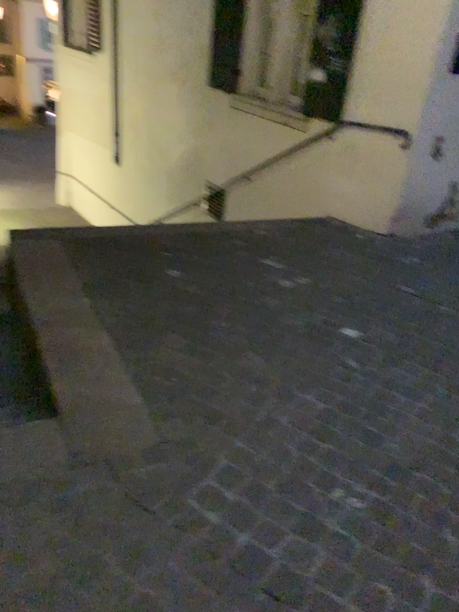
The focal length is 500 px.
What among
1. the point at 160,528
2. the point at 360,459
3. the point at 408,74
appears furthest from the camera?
the point at 408,74

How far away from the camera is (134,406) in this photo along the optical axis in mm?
2039

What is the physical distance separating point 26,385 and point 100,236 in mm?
1333

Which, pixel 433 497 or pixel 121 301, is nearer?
pixel 433 497

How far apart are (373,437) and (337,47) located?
3.70 metres

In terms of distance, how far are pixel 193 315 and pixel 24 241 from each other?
155 centimetres

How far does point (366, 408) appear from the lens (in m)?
2.17

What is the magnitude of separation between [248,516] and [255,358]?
0.93m

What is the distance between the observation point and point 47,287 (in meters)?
2.95

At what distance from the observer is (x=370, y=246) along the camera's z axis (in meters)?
4.12

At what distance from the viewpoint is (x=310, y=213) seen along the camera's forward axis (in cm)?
498

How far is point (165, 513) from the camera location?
1569 millimetres

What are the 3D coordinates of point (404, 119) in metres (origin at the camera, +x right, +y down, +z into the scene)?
(1.42, -1.46, 4.08)

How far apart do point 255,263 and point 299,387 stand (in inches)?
58.4

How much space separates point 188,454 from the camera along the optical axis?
1820 millimetres

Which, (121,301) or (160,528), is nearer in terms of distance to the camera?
(160,528)

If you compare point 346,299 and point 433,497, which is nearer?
point 433,497

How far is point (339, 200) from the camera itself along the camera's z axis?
4715mm

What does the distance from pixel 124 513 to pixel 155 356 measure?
92 cm

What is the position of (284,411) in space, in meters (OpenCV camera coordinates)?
(0.23, 0.47, 2.10)

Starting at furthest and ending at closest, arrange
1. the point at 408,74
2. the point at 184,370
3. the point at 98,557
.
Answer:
the point at 408,74 → the point at 184,370 → the point at 98,557

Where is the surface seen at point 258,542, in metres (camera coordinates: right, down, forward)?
(0.09, 0.73, 1.51)

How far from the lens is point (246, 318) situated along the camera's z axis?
281cm
